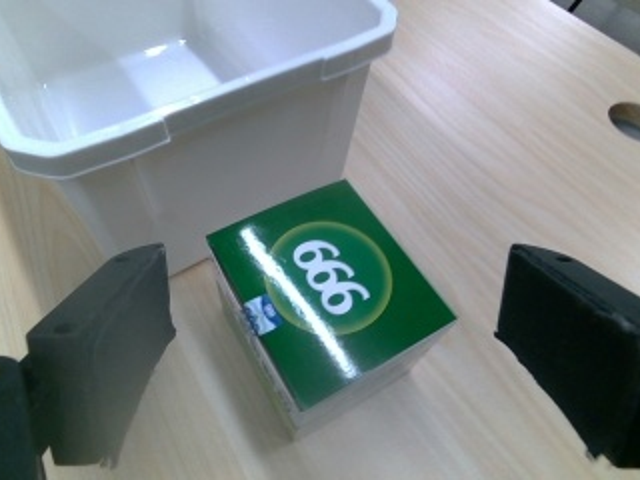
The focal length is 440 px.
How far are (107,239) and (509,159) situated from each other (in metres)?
0.289

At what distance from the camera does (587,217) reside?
31.5 cm

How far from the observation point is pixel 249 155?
0.684 feet

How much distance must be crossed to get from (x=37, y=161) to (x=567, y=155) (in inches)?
13.99

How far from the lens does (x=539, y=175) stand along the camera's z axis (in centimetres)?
33.3

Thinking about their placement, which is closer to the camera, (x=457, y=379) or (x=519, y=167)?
(x=457, y=379)

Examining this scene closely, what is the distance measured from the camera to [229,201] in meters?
0.229

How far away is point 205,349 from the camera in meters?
0.239

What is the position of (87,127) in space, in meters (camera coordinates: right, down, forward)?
(-0.176, -0.085, 0.317)

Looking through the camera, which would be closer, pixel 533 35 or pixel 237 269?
pixel 237 269

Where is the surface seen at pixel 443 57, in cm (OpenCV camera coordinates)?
(11.2, -16.8, 40.5)

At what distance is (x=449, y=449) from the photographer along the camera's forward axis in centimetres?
22.4

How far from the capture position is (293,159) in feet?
0.771

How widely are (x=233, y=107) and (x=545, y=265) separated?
130mm

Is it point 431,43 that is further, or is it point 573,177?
point 431,43

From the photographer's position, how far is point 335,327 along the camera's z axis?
0.172m

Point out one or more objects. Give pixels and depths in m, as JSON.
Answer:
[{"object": "green box", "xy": [331, 301], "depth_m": 0.178}]

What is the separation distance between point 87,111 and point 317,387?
288mm
